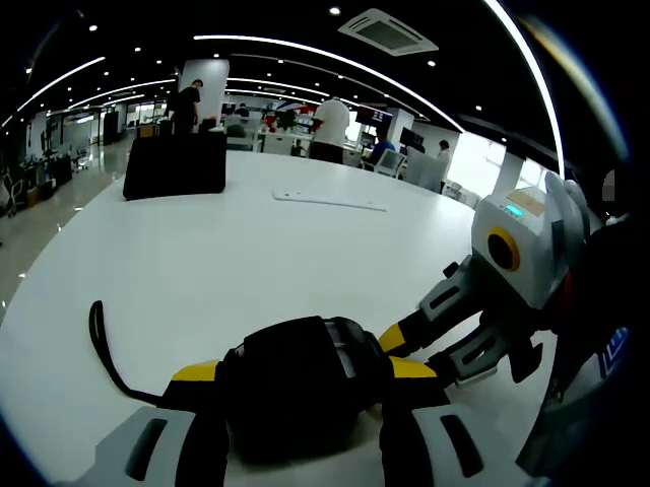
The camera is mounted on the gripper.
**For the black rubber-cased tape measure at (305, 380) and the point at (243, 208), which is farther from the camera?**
the point at (243, 208)

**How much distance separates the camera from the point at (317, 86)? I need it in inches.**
The depth is 200.3 inches.

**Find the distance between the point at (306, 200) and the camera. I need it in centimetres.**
About 42.9 centimetres from the camera.

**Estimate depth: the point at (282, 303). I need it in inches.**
7.9 inches, roughly.

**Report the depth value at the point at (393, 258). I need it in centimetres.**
Roughly 31.8 centimetres from the viewpoint.

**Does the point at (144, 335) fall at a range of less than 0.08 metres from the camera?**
No.

